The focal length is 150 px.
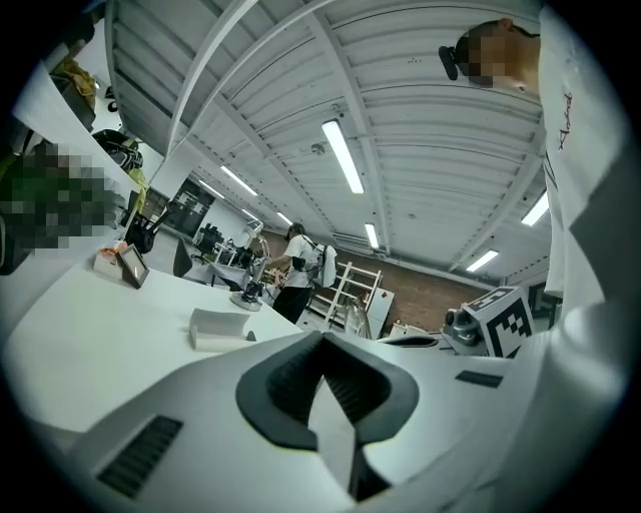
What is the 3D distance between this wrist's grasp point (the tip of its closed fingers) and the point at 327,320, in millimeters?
4536

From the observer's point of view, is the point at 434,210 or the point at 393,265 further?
the point at 393,265

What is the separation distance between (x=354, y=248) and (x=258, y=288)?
453.8 cm

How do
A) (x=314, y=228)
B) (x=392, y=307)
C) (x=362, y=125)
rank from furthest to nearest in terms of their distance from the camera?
(x=314, y=228)
(x=392, y=307)
(x=362, y=125)

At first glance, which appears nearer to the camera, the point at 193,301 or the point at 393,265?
the point at 193,301

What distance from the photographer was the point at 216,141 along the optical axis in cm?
261.5

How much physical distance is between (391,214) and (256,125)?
10.105 ft

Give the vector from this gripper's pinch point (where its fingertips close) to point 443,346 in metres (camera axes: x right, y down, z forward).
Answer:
(0.128, 0.047, 0.012)

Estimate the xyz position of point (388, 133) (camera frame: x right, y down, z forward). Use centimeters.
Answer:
(83.4, -146.3, 144.9)

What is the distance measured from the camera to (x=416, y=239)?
135.26 inches

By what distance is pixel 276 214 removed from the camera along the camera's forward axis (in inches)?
191.60

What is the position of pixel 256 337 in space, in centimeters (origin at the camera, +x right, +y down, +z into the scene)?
(-19.0, 25.3, 40.7)

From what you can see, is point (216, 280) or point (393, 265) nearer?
point (216, 280)

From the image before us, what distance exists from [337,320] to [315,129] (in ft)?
13.715

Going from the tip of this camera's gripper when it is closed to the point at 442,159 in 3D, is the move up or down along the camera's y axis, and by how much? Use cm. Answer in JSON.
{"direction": "up", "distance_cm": 123.5}

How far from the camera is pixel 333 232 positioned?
487.2cm

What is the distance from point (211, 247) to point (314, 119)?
4.210m

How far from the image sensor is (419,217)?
8.673 feet

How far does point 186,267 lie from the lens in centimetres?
104.6

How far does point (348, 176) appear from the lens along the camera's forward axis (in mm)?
1981

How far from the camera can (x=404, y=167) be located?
1.815 metres

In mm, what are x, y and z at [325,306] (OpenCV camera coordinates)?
(176, 1595, 4493)

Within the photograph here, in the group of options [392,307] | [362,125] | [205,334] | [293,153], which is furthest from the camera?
[392,307]

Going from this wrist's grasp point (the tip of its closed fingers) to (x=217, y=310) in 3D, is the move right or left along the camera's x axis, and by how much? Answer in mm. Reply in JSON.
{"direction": "left", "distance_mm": 355}

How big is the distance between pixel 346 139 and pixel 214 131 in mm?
2960

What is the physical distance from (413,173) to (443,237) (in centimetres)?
187.7

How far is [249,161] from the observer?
306.3 cm
